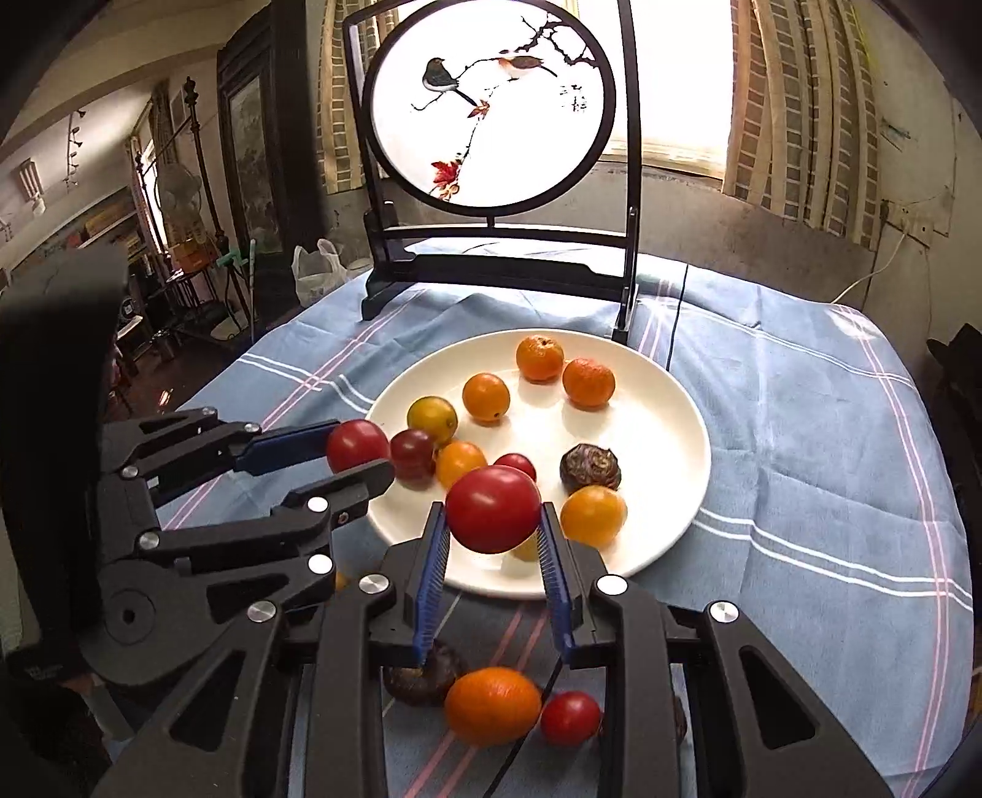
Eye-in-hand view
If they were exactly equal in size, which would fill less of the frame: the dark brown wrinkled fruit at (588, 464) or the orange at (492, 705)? The dark brown wrinkled fruit.
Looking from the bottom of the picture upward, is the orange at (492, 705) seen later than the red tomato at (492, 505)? No.
